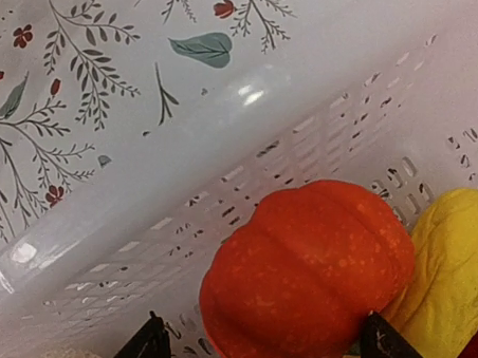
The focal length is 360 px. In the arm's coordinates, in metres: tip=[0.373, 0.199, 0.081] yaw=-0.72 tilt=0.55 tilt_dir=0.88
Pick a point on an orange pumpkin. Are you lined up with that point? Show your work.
Orange pumpkin: pixel (339, 248)
Where the gripper would land: (263, 332)
Gap right in the image ~ 0.021 m
Gap up in the image ~ 0.025 m
Image right, in the arm's axes = (cos(yaw), sin(yaw)) = (cos(-0.72), sin(-0.72)) = (0.752, -0.659)
Image up, in the arm's axes = (-sin(yaw), cos(yaw)) = (0.659, 0.752)
Move = gap right * image right + gap up * image up = 0.021 * (0.752, -0.659) + 0.025 * (0.659, 0.752) = (0.032, 0.005) m
New position = tip + move = (0.373, 0.199) + (0.032, 0.005) = (0.405, 0.204) m
Distance to move = sqrt(0.032**2 + 0.005**2) = 0.032 m
Lined up (within 0.02 m)? 0.032 >= 0.02, so no
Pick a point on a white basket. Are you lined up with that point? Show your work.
White basket: pixel (448, 82)
Where the gripper would land: (263, 332)
Gap right in the image ~ 0.103 m
Gap up in the image ~ 0.094 m
Image right, in the arm's axes = (cos(yaw), sin(yaw)) = (cos(-0.72), sin(-0.72)) = (0.752, -0.659)
Image up, in the arm's axes = (-sin(yaw), cos(yaw)) = (0.659, 0.752)
Move = gap right * image right + gap up * image up = 0.103 * (0.752, -0.659) + 0.094 * (0.659, 0.752) = (0.139, 0.003) m
New position = tip + move = (0.373, 0.199) + (0.139, 0.003) = (0.512, 0.202) m
Distance to move = sqrt(0.139**2 + 0.003**2) = 0.139 m
Lined up (within 0.02 m)? 0.139 >= 0.02, so no
